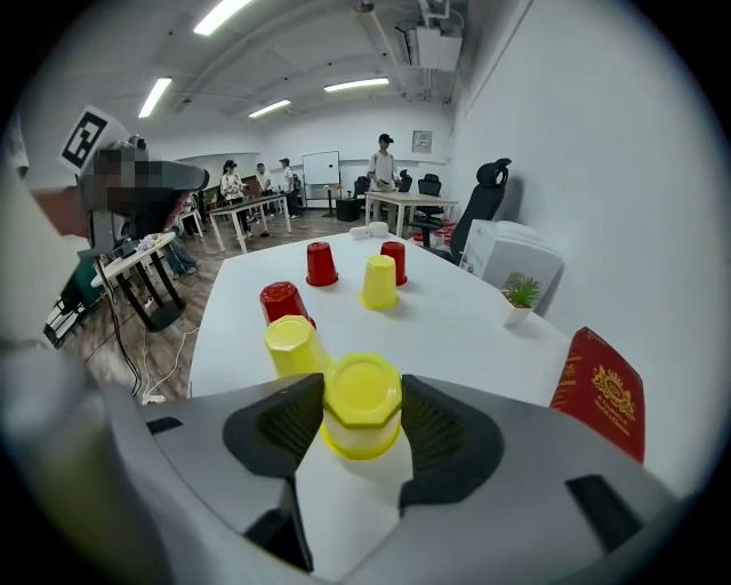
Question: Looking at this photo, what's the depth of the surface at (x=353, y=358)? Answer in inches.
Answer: Approx. 4.0 inches.

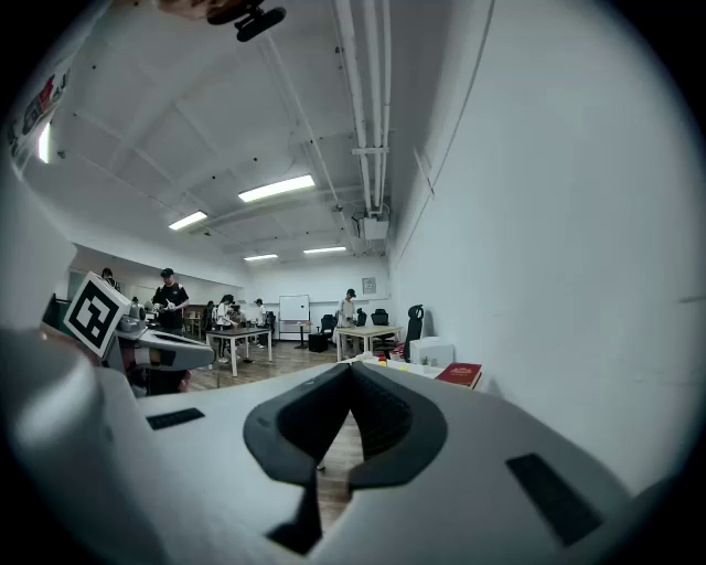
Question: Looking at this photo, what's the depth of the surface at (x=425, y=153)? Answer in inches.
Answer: Approx. 54.1 inches.

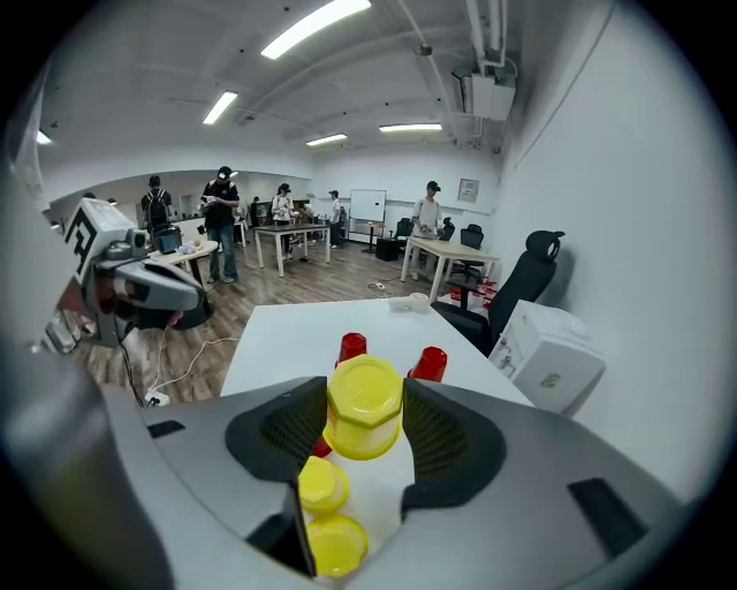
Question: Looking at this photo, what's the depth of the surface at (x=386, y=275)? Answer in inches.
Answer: Approx. 123.3 inches.

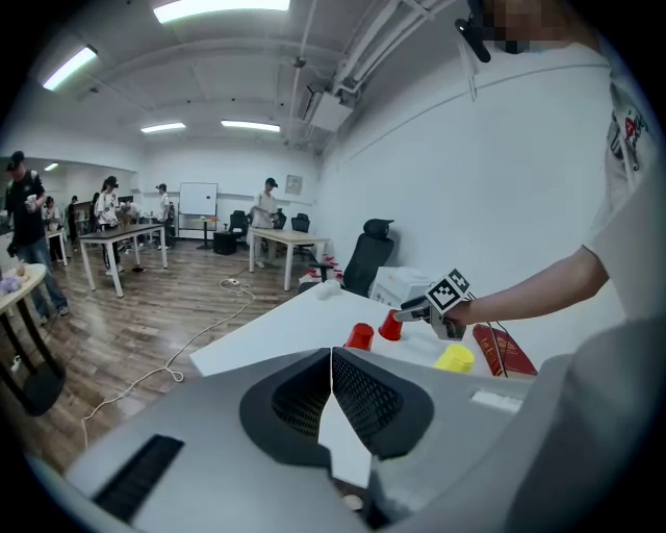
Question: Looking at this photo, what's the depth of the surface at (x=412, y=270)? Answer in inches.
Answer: Approx. 37.3 inches.

